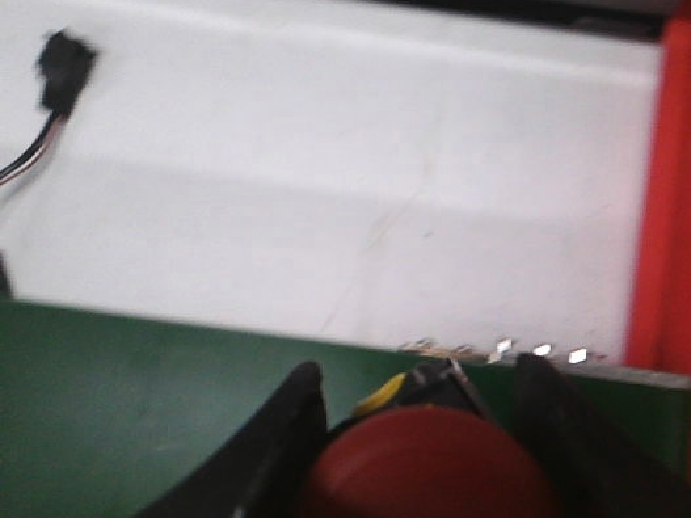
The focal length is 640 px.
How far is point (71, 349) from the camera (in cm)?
23.1
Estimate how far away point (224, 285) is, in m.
0.300
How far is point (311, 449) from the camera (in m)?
0.094
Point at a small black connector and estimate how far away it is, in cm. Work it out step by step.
Location: (66, 63)
Opposite edges: (43, 107), (77, 40)
Span in the image = sqrt((77 - 43)^2 + (107 - 40)^2) = 75 px
Real span: about 3.6 cm
Distance = focal length * real span / span in the image = 640 * 3.6 / 75 = 30.7 cm
